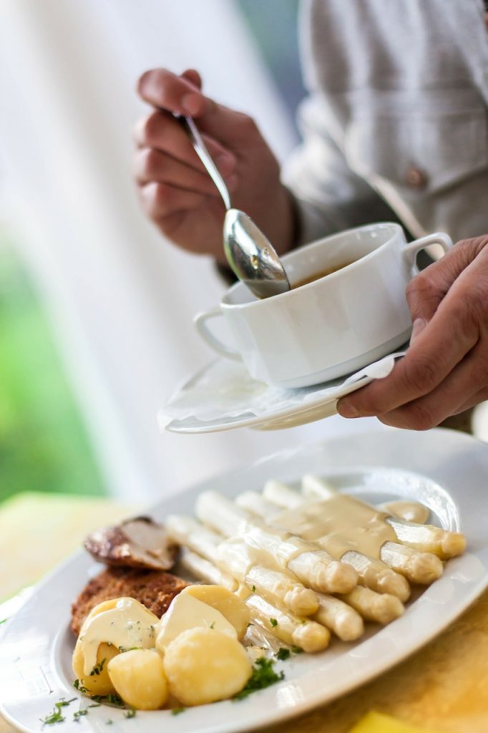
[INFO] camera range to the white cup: 26.9 inches
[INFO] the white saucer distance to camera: 29.1 inches
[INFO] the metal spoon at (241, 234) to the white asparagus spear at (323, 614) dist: 9.9 inches
